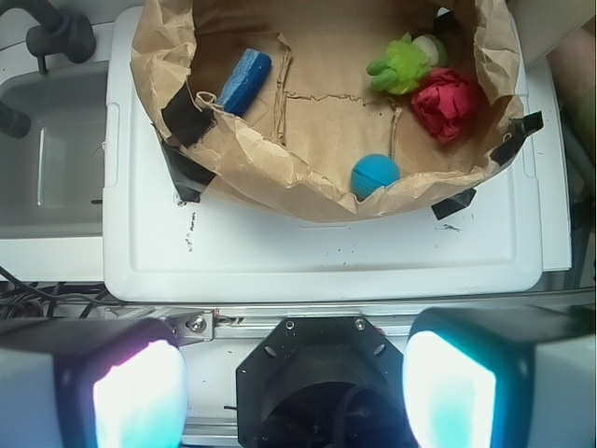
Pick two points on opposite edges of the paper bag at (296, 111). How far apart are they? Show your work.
Real span ≈ 22.5 cm
Edges: (146, 111), (521, 111)
Apparent span = 521 - 146 = 375 px
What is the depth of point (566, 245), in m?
0.267
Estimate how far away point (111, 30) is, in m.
0.311
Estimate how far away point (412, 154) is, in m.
0.276
